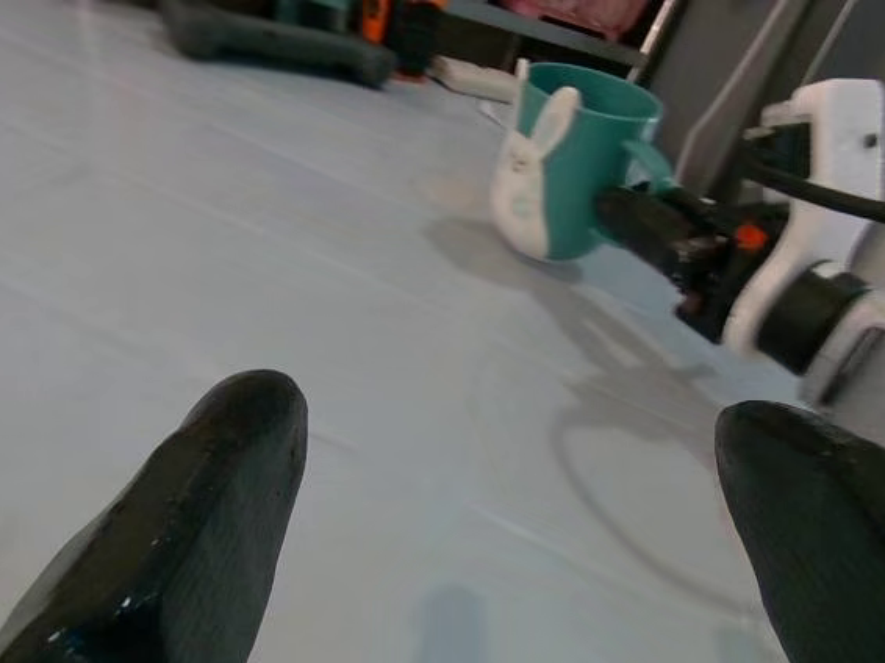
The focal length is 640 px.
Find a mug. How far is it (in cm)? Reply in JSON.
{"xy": [571, 157], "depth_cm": 33.4}
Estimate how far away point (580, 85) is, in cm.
37.4
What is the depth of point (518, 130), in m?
0.351
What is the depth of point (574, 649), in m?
0.179
